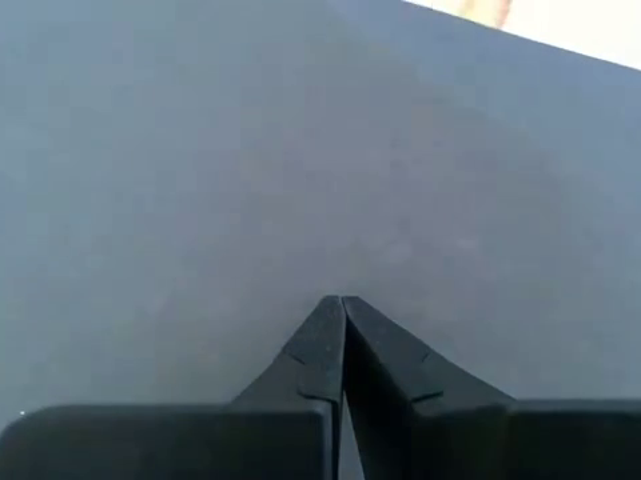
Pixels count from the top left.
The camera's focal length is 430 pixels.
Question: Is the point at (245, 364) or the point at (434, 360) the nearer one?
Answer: the point at (434, 360)

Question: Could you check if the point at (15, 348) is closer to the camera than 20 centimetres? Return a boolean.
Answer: true

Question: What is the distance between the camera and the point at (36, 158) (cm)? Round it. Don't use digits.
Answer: eleven centimetres

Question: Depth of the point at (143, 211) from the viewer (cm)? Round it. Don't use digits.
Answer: twelve centimetres

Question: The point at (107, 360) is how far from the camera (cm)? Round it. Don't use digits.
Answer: eleven centimetres

